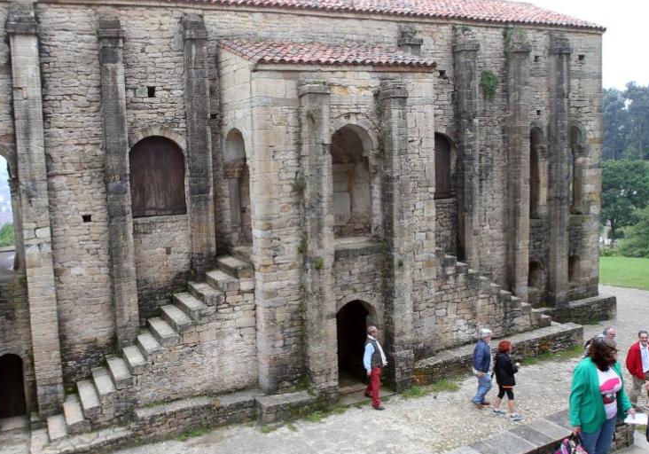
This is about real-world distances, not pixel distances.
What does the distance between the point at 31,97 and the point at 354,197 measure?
26.1 feet

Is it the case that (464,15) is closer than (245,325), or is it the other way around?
(245,325)

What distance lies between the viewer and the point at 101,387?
40.1 feet

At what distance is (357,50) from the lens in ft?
46.6

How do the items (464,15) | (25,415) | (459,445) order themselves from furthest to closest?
(464,15)
(25,415)
(459,445)

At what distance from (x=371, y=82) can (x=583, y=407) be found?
28.2 ft

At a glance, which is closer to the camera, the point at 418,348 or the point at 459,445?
the point at 459,445

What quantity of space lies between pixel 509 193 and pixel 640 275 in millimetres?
12111

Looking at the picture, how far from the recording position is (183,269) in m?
14.2

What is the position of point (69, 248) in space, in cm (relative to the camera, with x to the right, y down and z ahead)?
(-557, 47, 1281)

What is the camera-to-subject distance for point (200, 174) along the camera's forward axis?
46.0 feet

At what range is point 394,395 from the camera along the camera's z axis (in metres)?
13.4

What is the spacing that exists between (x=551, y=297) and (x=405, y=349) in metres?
8.00

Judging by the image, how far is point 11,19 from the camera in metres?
11.8

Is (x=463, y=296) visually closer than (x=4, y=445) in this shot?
No

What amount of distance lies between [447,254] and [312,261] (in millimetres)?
6784

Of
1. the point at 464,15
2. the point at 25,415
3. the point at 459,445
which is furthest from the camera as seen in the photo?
the point at 464,15

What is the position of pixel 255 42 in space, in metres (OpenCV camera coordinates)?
(-1.66, -4.42, 14.26)

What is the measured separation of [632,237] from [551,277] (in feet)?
100

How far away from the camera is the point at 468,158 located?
1754 cm

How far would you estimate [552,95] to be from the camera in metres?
19.0

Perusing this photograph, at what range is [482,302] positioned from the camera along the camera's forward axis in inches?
608

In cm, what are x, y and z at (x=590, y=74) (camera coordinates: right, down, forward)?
(867, -496, 1995)
